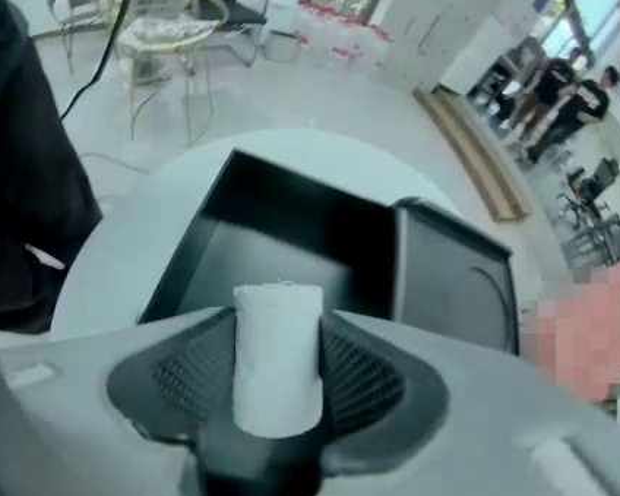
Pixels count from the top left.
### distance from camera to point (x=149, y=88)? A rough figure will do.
The depth is 3 ft.

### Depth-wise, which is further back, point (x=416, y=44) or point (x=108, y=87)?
Point (x=416, y=44) is the more distant one.

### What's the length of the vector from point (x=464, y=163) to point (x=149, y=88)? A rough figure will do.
roughly 9 ft

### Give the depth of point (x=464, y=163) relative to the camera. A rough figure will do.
About 6 ft from the camera.

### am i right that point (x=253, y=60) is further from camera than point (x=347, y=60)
nope

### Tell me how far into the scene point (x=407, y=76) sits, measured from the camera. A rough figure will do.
6 ft.

